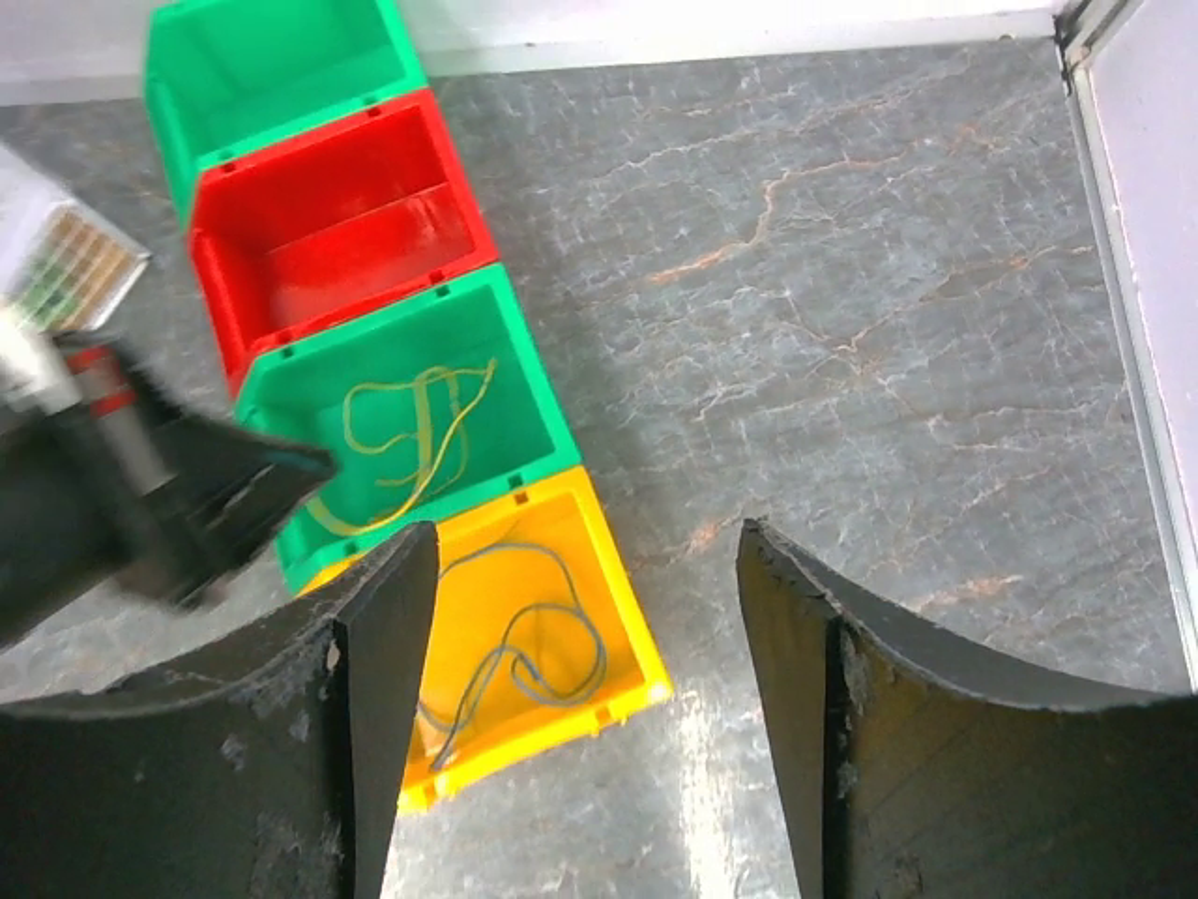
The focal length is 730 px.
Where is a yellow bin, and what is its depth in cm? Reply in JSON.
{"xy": [534, 551], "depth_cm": 43.2}
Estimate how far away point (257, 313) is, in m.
0.462
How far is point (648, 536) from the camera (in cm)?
43.8
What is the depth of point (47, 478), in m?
0.218
